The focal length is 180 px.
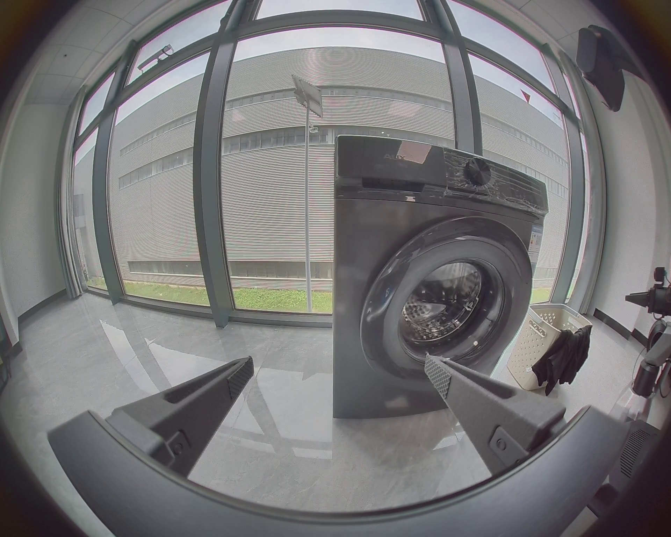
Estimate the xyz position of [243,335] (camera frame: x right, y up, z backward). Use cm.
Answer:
(-56.0, -41.1, -100.2)

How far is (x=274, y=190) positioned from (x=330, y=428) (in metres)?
1.148

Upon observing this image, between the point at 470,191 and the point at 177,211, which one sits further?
the point at 177,211

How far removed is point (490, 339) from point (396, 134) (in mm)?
1044

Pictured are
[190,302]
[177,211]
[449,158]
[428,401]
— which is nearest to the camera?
[449,158]

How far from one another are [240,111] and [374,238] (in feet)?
3.898

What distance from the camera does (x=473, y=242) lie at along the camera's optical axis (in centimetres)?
31.9

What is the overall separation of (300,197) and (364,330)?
0.832 m

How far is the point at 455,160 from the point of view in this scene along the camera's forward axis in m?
0.292

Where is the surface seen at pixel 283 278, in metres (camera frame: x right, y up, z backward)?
(-0.320, -0.061, -1.110)

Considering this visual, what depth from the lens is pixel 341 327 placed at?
0.409 metres

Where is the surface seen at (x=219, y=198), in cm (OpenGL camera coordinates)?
(-70.6, 42.5, -95.4)

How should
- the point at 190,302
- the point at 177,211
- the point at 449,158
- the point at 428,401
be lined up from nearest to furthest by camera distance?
the point at 449,158 < the point at 428,401 < the point at 177,211 < the point at 190,302

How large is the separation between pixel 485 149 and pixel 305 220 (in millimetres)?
1175

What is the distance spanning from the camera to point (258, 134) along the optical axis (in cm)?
85.2

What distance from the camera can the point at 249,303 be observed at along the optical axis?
1.172 metres

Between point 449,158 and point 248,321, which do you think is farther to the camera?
point 248,321

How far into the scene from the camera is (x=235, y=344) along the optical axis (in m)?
0.920

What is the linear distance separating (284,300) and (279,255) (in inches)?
11.83

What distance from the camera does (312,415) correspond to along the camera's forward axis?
55.9 cm

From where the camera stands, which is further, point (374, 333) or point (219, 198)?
point (219, 198)

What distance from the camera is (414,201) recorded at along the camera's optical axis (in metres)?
0.319

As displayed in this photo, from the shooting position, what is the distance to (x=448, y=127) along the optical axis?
2.609 ft
